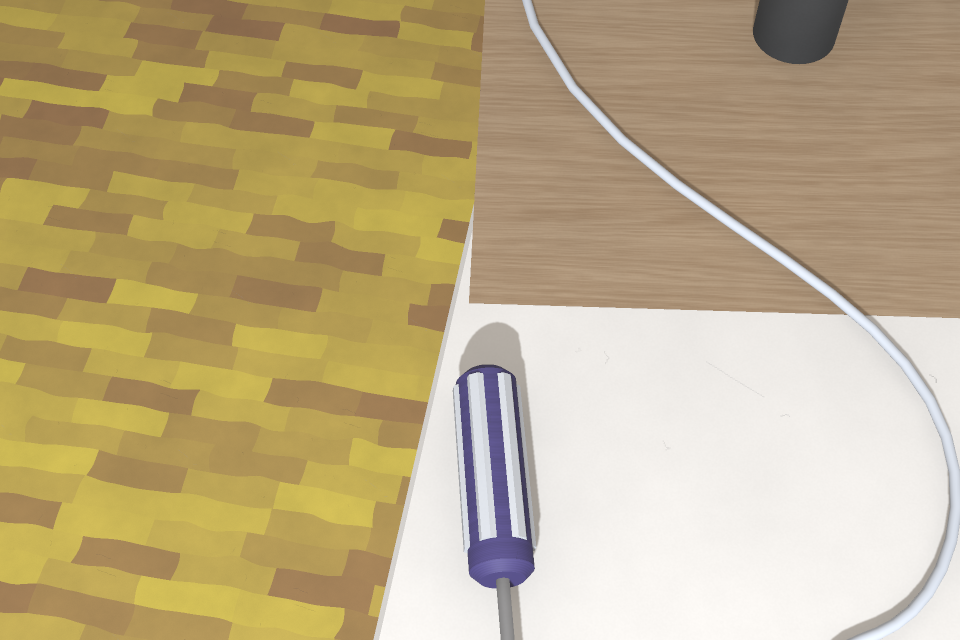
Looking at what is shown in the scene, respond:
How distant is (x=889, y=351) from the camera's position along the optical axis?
1.459ft

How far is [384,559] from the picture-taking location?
3.864ft

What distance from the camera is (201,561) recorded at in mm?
1178

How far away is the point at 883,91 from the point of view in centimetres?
51.2

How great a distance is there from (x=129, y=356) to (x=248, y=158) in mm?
273

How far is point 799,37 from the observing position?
19.91 inches

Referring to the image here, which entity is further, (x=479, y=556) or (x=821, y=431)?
(x=821, y=431)

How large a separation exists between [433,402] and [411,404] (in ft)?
2.716

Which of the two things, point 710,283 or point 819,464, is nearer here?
point 819,464

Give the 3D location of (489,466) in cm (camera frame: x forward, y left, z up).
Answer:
(40.2, -0.3, -4.6)

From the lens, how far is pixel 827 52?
519 mm

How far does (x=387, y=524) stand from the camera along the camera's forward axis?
119.6cm

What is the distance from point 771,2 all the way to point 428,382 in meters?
0.814

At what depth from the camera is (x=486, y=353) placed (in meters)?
0.449

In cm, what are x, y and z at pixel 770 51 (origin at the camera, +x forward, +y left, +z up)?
(51.8, -11.7, 10.8)

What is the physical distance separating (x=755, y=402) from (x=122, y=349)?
0.974 meters

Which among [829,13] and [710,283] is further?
[829,13]

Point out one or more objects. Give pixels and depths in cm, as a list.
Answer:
- screwdriver (494, 483): 39.9 cm
